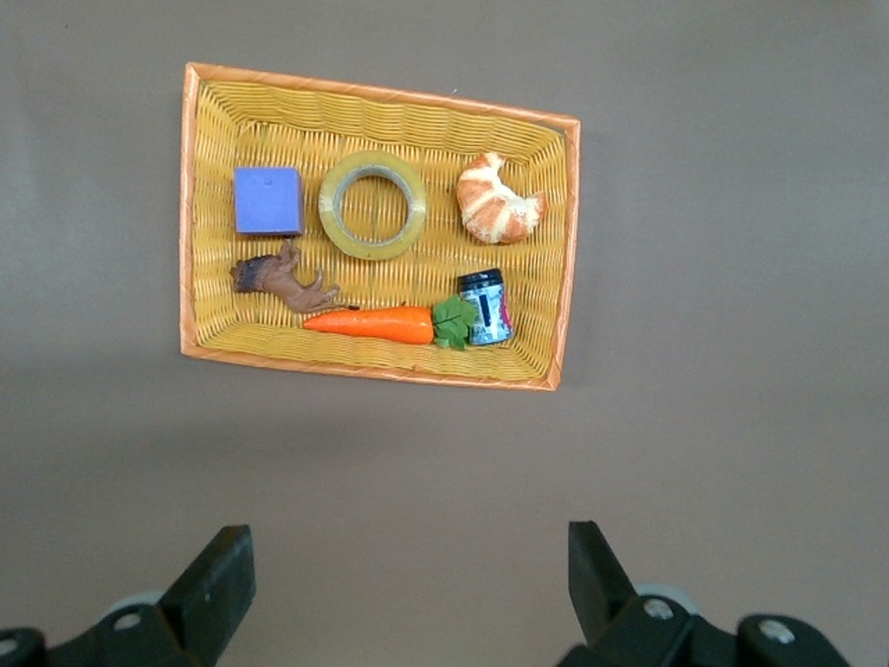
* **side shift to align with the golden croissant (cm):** right: 6.8
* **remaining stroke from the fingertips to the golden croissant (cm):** 41.9
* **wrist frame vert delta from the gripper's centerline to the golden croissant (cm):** up: 13.8
